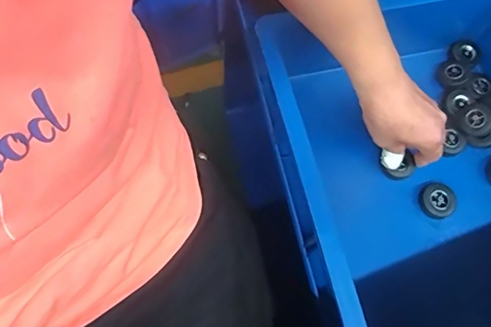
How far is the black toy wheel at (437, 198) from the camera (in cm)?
49.7
